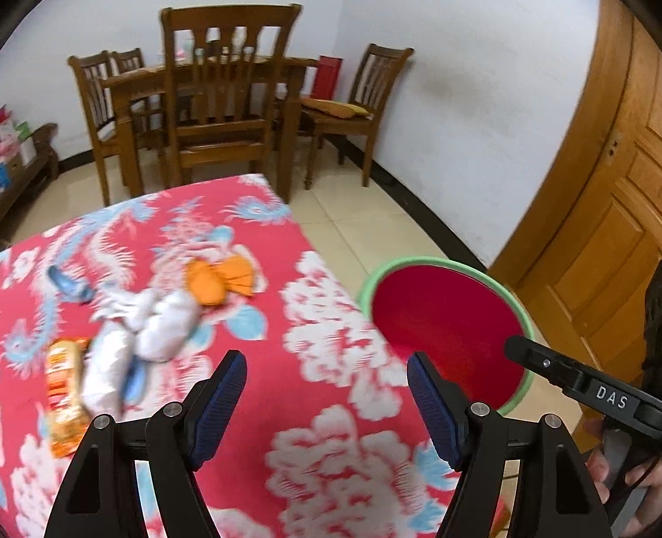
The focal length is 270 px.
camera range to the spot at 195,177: 57 inches
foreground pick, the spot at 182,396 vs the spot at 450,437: the spot at 450,437
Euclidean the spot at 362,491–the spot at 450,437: 5 inches
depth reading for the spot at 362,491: 5 inches
